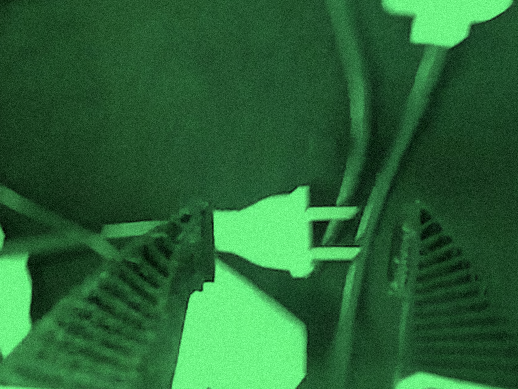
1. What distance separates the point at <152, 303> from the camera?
~101 mm.
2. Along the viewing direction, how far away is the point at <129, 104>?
~173 mm.
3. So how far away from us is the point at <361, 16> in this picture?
~161 mm.
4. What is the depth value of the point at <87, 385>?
~85 mm.
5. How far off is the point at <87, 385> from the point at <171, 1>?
~117 mm.
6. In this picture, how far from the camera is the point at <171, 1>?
~164 mm.
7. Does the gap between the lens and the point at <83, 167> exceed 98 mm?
Yes.
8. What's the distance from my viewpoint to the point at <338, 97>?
~168 mm.
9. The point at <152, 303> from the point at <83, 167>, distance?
~92 mm.
